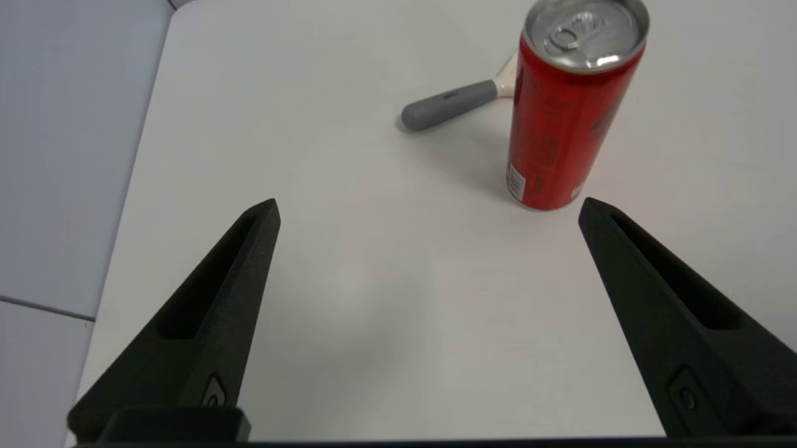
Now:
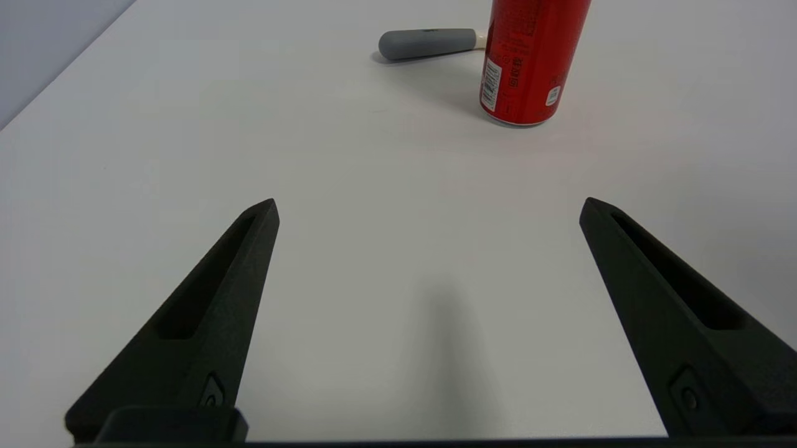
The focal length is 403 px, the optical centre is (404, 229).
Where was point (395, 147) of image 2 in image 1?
[431, 250]
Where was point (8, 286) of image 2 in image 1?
hidden
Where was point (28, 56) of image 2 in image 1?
[101, 186]
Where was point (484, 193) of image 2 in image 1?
[514, 302]
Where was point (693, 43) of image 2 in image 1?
[737, 45]
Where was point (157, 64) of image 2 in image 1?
[201, 158]
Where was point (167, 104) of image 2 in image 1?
[224, 214]
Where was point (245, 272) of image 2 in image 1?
on the gripper
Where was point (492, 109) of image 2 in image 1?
[518, 198]
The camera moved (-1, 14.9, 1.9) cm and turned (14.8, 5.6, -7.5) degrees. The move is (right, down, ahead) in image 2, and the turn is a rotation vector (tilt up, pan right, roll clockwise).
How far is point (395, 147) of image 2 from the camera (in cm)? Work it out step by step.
Same point in image 1: (431, 250)
Lens distortion: small
With the camera's turn undone = (431, 250) rotated by (-14.8, -5.6, 7.5) degrees = (382, 359)
Parallax in y = 359 − 147 = 212 px
Pixels from centre = 359 − 229 = 130 px
Depth = (focal length × move down − pixels from centre × move ahead) / parallax = (403 × 14.9 − 130 × 1.9) / 212 = (6004.7 − 247) / 212 = 5757.7 / 212 = 27.2 cm
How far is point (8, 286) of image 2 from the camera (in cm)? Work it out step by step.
Same point in image 1: hidden, so can't triangulate
Estimated depth ≈ 19.8 cm
